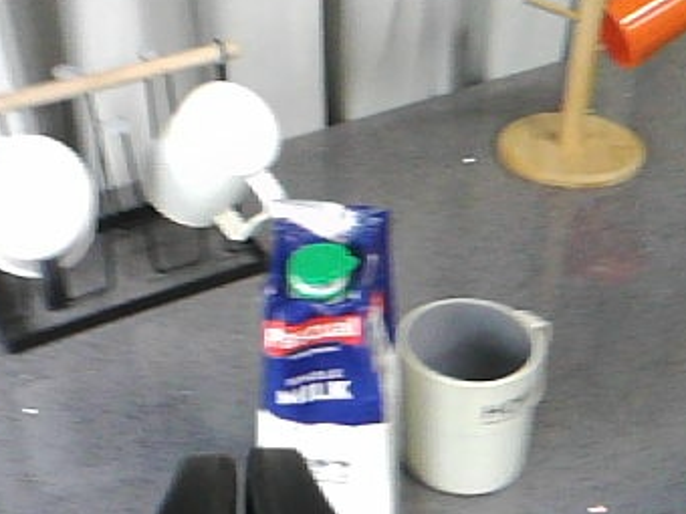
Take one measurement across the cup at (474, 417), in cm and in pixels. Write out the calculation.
Actual size ~ 12.1 cm
Opposite edges: (474, 299), (474, 492)
Apparent size = 492 - 299 = 193 px
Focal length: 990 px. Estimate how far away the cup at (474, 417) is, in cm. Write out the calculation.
Depth = focal length * actual size / apparent size = 990 * 12.1 / 193 = 62.1 cm
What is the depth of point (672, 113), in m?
1.015
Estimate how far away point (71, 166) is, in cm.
67.4
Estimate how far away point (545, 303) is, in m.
0.781
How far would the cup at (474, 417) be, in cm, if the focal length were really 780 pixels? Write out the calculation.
Depth = focal length * actual size / apparent size = 780 * 12.1 / 193 = 48.9 cm
